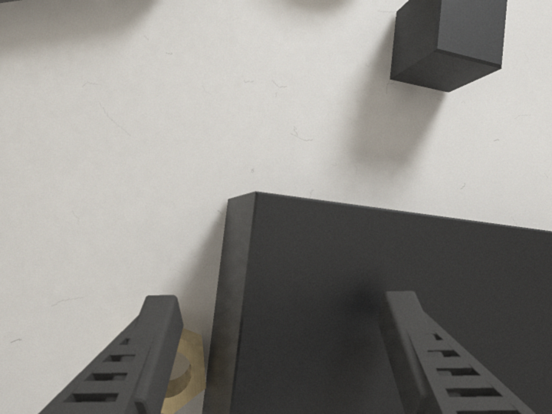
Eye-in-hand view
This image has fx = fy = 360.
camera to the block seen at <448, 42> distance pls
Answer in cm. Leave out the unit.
17.0
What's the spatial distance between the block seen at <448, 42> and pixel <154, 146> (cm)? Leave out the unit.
14.8
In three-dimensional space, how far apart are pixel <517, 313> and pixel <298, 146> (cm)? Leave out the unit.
12.1
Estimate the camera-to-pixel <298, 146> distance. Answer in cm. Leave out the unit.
19.3
